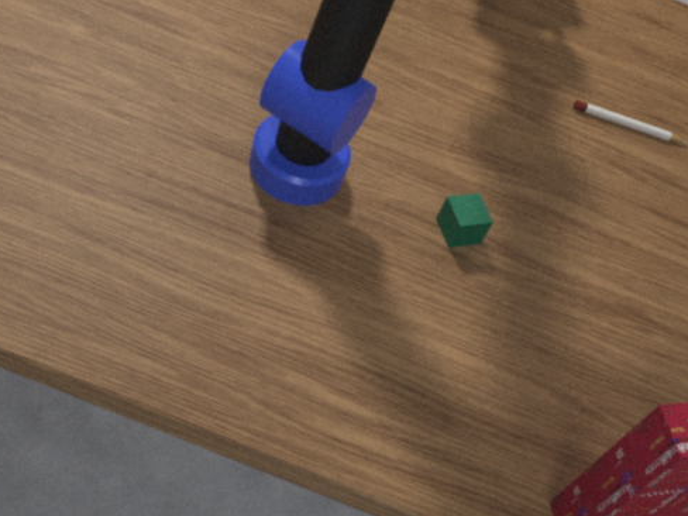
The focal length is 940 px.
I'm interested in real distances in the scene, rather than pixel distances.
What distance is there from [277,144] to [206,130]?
7.9 centimetres

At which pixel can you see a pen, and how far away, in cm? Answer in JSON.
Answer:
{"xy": [626, 121], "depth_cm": 97.2}

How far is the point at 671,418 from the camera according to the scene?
57.4cm

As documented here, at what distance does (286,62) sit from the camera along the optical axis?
0.737m

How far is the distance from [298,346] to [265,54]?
1.062 feet

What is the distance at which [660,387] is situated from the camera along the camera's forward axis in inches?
31.39

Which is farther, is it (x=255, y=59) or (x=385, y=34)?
(x=385, y=34)

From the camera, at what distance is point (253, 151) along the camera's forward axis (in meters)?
0.806

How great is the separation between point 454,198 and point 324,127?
14.8cm

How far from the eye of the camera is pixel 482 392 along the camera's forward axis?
75.2 centimetres

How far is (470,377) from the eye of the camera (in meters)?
0.757

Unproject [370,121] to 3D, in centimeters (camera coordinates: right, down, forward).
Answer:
(2.5, -13.0, 89.4)

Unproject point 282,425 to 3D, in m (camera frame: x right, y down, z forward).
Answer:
(-0.045, 0.123, 0.694)

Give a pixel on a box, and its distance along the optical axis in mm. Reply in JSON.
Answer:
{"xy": [674, 470], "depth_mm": 577}

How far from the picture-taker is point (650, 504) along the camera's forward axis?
632mm

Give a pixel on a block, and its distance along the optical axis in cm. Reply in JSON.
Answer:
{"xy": [464, 220], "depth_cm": 80.8}

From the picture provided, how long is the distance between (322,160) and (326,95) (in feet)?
0.264

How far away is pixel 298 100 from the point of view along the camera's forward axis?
0.736 m
